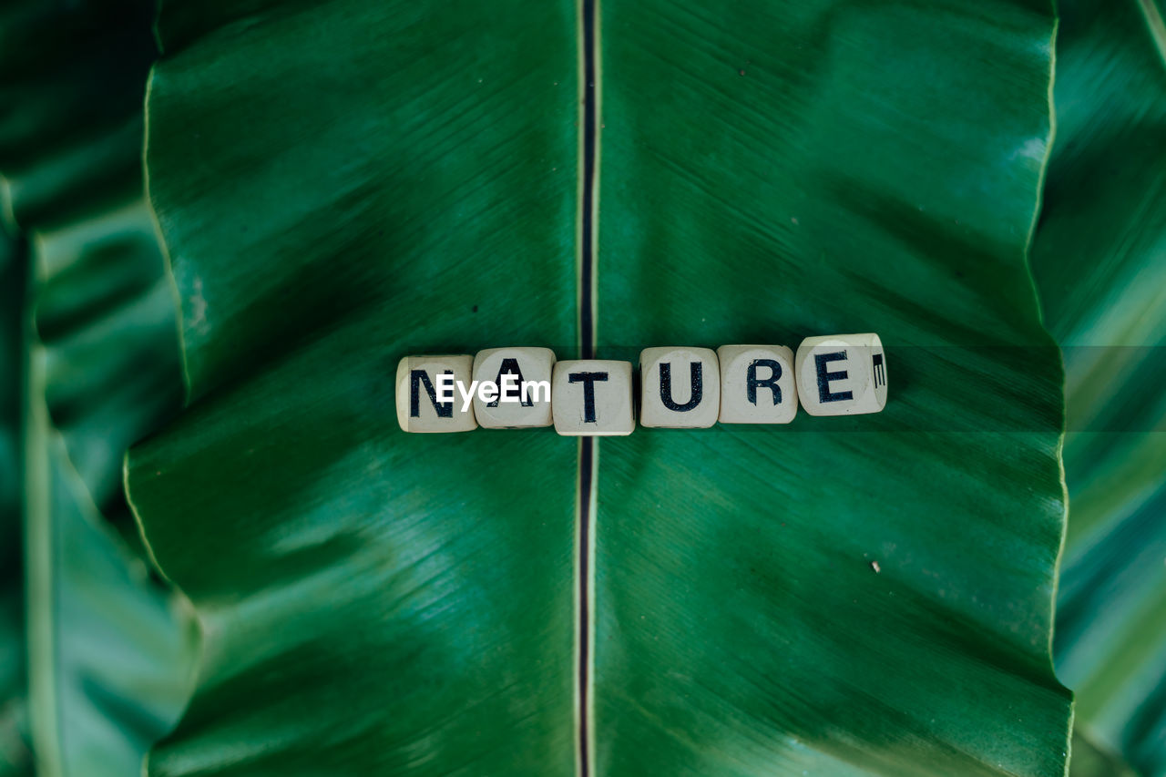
### I'd like to know the width of the letter t block near x=592, y=398. No need to be exact. Say it as you would aloud.
One centimetre

### I'd like to know the width of the white letter block near x=842, y=374. No need to be exact. Say it as you would aloud.
One centimetre

### Could you tell me how long the row of letter cubes near x=659, y=393 is in the real world? No need to be exact. Say it as you would aloud.
Six centimetres

### Work out how far the white letter block near x=842, y=374 is from the camera's viewpoint. No need to be exact. Say it as you would aloud.
Eleven centimetres

### Give me the depth of the row of letter cubes near x=659, y=393. No need to be exact. Say it as you would aloud.
Eleven centimetres

### Depth to the letter t block near x=592, y=398, please. No need to be exact. Say it as you would aloud.
Ten centimetres

